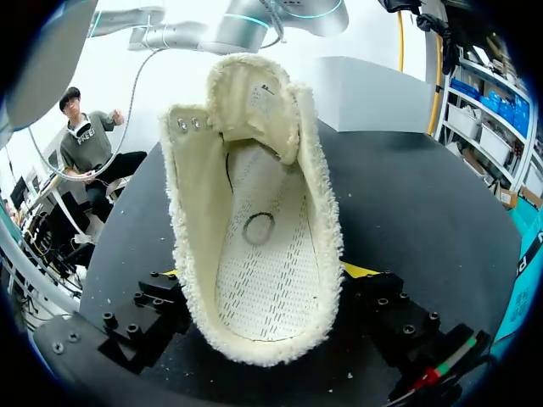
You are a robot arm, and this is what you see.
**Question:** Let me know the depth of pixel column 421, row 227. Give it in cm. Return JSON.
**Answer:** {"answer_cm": 12.9}

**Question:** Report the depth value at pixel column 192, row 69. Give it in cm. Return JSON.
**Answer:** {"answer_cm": 100.7}

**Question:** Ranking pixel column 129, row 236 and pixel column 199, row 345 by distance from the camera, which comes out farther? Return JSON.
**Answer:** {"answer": "pixel column 129, row 236"}

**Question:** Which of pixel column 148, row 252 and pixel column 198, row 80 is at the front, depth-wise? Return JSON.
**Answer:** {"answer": "pixel column 148, row 252"}

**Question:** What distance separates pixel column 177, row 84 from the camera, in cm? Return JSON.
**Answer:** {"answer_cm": 105.8}

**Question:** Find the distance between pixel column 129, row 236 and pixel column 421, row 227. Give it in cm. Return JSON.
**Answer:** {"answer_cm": 29.9}

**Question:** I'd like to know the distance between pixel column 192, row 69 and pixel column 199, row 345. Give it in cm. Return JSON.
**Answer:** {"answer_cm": 158.3}

